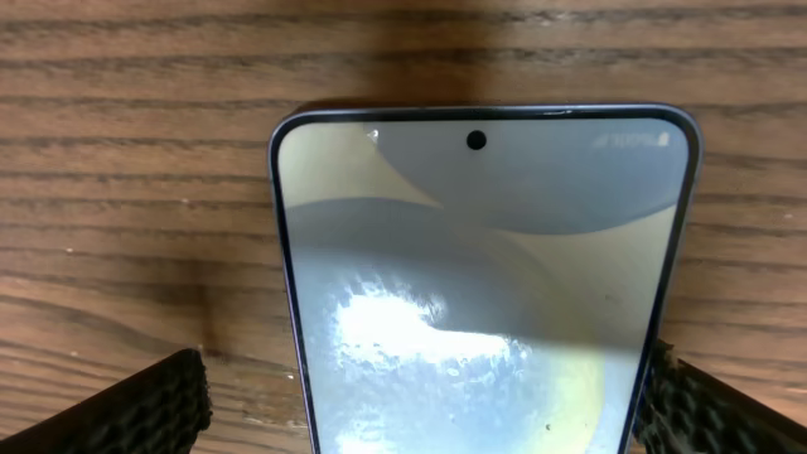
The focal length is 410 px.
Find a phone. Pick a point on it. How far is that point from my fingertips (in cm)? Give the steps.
Where the fingertips would meet: pixel (400, 373), depth ≈ 9.5 cm
Phone: pixel (481, 221), depth ≈ 7.9 cm
Ahead = object depth - fingertip depth = 7.9 - 9.5 = -1.6 cm
Right of the fingertips ≈ 1.6 cm
Down from the fingertips ≈ -3.5 cm
Total distance = √(ahead² + right² + down²) = √((-1.6)² + 1.6² + (-3.5)²) = 4.2 cm
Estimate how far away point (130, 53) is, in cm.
7.7
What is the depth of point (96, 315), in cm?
10.2
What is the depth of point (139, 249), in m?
0.093
